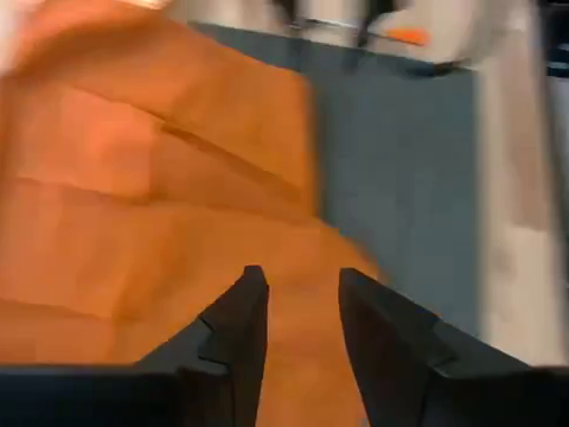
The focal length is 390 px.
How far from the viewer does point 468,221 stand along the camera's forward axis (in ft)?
1.40

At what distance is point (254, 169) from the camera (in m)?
0.41

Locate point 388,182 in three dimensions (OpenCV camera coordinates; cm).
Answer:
(11.3, -3.4, 42.6)

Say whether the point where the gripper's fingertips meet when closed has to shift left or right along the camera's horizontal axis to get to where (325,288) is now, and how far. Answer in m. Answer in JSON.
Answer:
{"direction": "right", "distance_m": 0.035}

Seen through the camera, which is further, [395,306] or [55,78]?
[55,78]

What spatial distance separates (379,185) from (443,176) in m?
0.08

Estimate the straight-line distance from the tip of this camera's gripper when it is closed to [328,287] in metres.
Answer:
0.28

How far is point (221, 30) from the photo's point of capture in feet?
1.49

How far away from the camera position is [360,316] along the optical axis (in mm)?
86

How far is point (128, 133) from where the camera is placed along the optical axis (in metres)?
0.40

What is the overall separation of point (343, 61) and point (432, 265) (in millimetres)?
257

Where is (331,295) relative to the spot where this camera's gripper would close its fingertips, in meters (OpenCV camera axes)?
(0.041, 0.061, 0.271)

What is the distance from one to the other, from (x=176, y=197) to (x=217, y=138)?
0.259ft

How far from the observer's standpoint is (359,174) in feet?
1.39

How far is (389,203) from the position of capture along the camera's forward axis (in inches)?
16.49

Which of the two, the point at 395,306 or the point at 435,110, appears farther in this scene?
the point at 435,110

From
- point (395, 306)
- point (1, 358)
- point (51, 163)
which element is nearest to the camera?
point (395, 306)

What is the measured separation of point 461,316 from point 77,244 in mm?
387

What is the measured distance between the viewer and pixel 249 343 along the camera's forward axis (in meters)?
0.07

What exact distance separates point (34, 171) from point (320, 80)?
0.32 m

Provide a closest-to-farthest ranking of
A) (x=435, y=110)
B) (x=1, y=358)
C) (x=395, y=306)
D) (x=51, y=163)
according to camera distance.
1. (x=395, y=306)
2. (x=1, y=358)
3. (x=51, y=163)
4. (x=435, y=110)

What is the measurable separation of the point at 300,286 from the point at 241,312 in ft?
1.02

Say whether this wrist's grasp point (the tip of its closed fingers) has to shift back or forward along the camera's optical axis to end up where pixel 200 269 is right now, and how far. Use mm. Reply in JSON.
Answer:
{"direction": "forward", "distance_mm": 260}

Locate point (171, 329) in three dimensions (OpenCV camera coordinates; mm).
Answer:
(-106, 108, 351)

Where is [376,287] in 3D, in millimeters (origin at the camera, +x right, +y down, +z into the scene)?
(21, 17, 90)

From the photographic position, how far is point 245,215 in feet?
1.28

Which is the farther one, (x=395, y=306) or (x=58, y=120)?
(x=58, y=120)
